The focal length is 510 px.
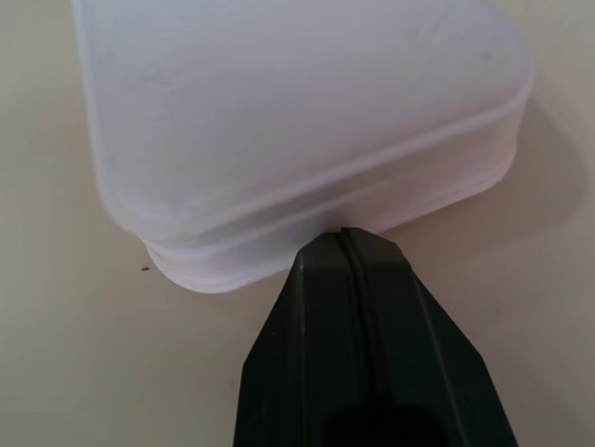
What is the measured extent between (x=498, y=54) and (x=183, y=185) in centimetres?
6.0

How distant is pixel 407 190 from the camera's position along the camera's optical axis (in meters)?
0.092

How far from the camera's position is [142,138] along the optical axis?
87 millimetres

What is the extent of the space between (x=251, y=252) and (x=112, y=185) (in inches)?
1.02

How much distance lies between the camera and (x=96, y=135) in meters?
0.091

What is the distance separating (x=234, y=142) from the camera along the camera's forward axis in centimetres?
8.3

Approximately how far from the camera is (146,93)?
9.2cm

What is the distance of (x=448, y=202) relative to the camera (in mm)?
102

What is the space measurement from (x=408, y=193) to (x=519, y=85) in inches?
1.08

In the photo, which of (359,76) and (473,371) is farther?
(359,76)

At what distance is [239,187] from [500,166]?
0.181ft

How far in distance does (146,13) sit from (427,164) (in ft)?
0.210

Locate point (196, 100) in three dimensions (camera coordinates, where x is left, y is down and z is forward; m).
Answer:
(0.018, -0.022, 0.089)

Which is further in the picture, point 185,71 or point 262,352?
point 185,71

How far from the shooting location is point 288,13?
9.7 cm

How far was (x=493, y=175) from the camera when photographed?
0.102 m

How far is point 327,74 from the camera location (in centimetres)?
8.8

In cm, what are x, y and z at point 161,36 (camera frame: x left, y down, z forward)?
(2.6, -3.6, 9.8)

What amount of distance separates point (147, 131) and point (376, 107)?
1.54 inches

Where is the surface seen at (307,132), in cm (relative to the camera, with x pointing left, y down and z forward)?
(-0.2, -1.5, 8.2)

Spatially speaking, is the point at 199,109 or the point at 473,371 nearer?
the point at 473,371
